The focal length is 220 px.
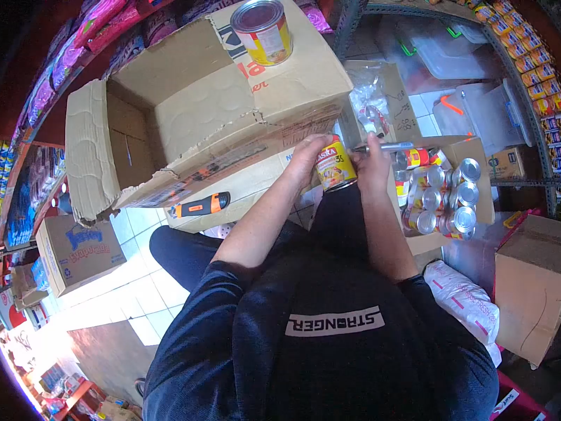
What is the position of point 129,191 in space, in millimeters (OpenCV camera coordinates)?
(-251, -31, 290)

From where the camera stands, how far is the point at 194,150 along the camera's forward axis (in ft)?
0.90

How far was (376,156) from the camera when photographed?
35.1 cm

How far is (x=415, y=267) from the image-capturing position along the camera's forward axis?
32.1 centimetres

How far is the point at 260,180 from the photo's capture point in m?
0.49

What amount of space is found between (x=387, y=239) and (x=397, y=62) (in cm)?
87.9

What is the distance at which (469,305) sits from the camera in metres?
0.48

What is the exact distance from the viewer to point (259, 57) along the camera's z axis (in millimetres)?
271

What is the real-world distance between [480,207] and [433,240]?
0.34m

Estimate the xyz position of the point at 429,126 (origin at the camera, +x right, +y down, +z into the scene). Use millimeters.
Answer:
(727, -425, 814)

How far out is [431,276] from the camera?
2.472 ft

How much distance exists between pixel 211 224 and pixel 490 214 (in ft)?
2.86

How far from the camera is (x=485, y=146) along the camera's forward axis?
582mm

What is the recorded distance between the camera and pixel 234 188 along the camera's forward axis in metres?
0.49

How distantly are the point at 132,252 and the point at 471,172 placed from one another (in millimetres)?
1451

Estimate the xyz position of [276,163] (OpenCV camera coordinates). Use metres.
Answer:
(-0.011, -0.108, 0.488)

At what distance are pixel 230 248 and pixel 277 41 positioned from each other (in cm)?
30.7
